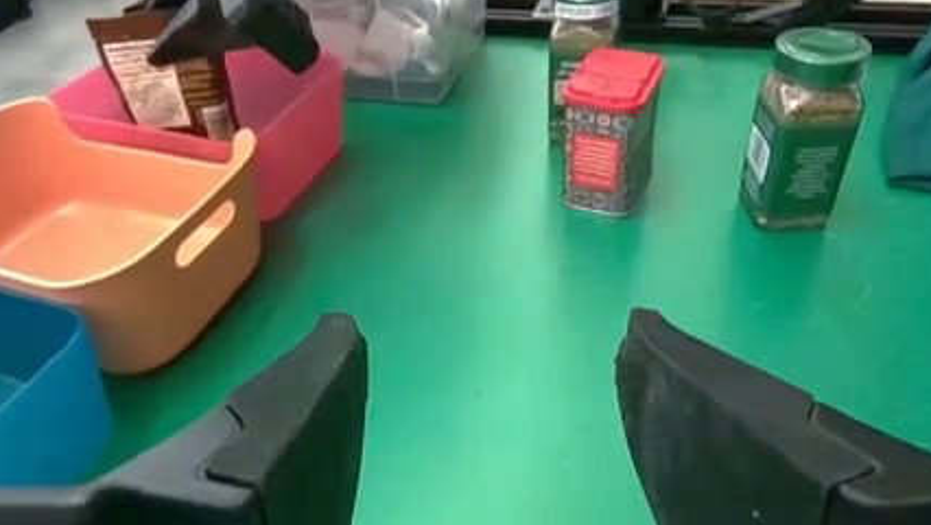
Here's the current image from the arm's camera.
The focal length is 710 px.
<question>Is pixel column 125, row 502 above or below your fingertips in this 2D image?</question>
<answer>In the 2D image, pixel column 125, row 502 is below the fingertips.</answer>
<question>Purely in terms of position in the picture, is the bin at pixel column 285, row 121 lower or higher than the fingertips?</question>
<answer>The bin at pixel column 285, row 121 is higher in the picture.</answer>
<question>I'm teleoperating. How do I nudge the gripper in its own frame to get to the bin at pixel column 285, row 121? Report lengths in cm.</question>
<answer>Shift 10.5 centimeters to the left, 4.2 centimeters down and 37.5 centimeters forward.</answer>
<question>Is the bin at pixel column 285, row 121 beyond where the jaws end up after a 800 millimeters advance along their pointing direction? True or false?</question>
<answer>false</answer>
